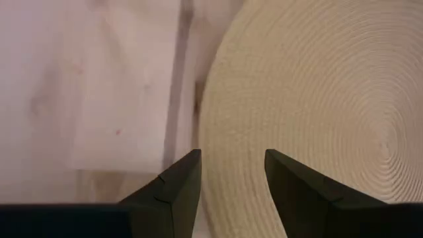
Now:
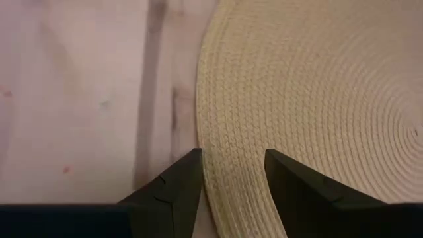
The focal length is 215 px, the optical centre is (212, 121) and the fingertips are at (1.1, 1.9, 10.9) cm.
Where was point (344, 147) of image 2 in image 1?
[320, 158]
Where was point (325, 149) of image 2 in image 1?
[304, 159]
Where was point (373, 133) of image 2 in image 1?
[344, 147]
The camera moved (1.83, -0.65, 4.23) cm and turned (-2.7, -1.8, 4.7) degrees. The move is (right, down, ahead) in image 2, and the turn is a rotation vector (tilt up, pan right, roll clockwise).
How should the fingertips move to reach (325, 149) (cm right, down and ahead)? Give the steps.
Match in image 1: (304, 159)
Lens distortion: too large to triangulate
Depth by eye ≈ 13.9 cm
Right of the camera = (x − centre x) × depth ÷ focal length = (325 − 212) × 13.9 ÷ 215 = 7.3 cm
Down from the camera = (y − centre y) × depth ÷ focal length = (149 − 121) × 13.9 ÷ 215 = 1.8 cm
Offset = (right, down, depth) − fingertips = (7.3, 1.8, 13.9) − (1.1, 1.9, 10.9) = (6.2, -0.1, 3.0) cm
Would the fingertips close on that exact spot? no
